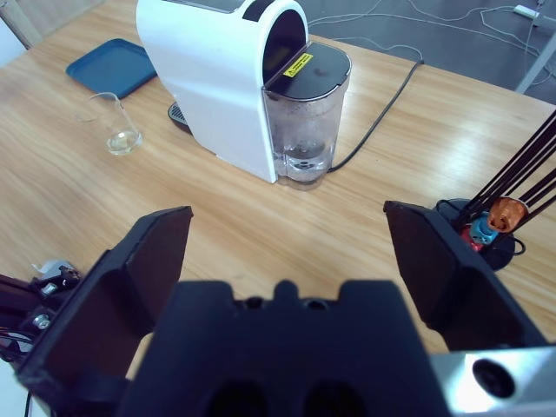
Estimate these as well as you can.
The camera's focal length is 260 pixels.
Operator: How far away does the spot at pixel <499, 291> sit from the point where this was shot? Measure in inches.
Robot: 2.5 inches
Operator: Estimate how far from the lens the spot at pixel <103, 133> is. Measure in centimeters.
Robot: 45.5 centimeters
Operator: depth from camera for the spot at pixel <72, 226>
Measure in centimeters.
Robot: 40.7 centimeters
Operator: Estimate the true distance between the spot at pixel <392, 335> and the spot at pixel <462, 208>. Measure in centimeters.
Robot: 38.6 centimeters
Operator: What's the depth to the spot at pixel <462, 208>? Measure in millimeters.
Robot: 358 millimeters
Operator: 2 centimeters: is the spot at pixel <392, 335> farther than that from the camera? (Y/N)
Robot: Y
